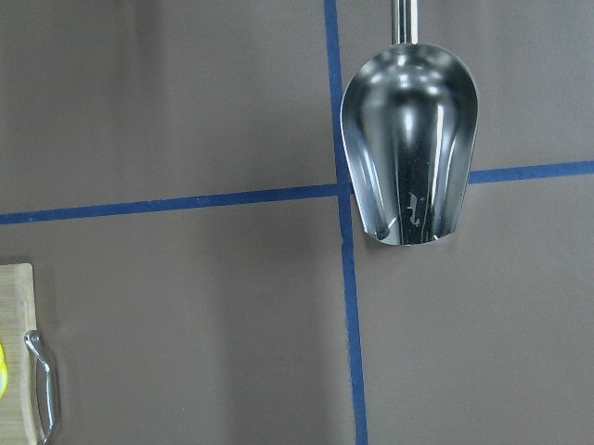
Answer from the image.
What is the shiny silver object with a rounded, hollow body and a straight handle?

It is a metal scoop.

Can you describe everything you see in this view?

I see a grey surface divided by crossing blue lines, with a shiny metal scoop lying near the top right. At the lower left edge there is part of a light wooden-looking board with something yellow on it, and a thin curved metal piece beside it.

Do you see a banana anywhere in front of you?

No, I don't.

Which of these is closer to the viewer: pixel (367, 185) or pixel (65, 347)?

pixel (367, 185)

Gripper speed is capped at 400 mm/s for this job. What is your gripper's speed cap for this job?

400 mm/s.

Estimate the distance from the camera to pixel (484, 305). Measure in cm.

33.8

